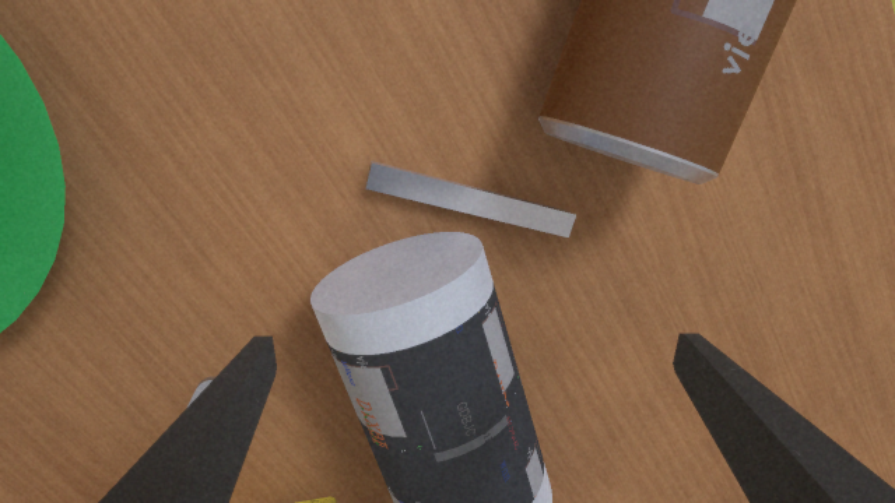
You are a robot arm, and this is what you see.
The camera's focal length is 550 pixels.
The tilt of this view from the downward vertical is 20 degrees.
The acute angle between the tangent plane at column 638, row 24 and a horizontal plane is 47 degrees.
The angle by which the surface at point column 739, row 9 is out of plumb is 90 degrees.
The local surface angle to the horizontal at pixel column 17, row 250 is 29 degrees.
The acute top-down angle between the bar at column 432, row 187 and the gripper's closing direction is 16 degrees.
